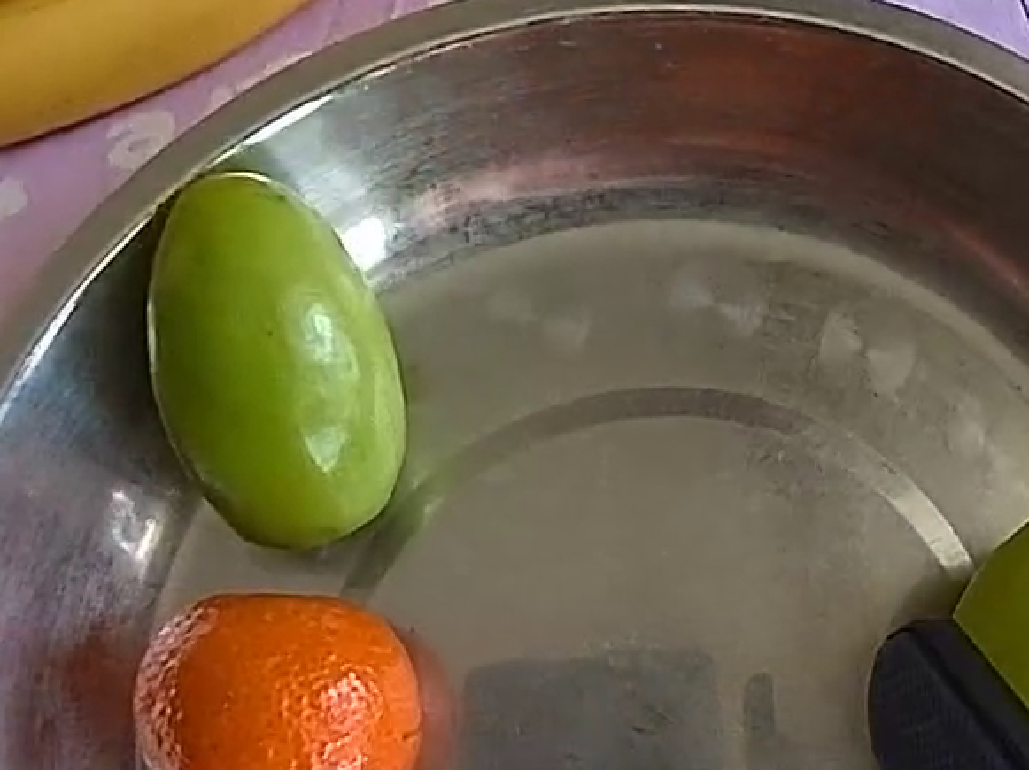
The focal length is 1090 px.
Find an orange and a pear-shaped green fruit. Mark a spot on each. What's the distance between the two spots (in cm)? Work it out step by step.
Orange: at (277, 710), depth ≈ 13.3 cm
Pear-shaped green fruit: at (277, 367), depth ≈ 15.2 cm
Offset across the image ≈ 4.4 cm
Depth offset = 15.2 - 13.3 = 1.9 cm
Distance = √(offset across the image² + depth offset²) = √(4.4² + 1.9²) = 4.8 cm
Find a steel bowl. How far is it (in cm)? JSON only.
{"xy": [767, 294], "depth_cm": 18.0}
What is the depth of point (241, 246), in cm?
15.6
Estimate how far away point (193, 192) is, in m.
0.165
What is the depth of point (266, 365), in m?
0.152
